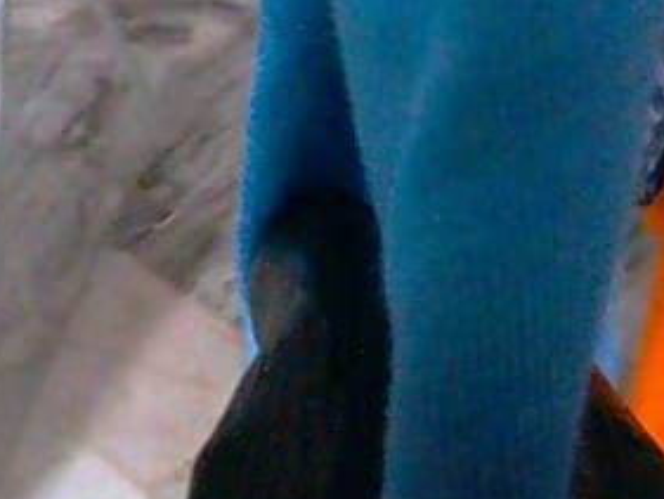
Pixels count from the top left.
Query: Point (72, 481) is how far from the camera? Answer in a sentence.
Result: The camera is 0.966 m from point (72, 481).
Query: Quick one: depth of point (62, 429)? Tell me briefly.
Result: 1.010 m from the camera.
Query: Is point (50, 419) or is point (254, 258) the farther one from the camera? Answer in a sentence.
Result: Point (50, 419) is deeper.
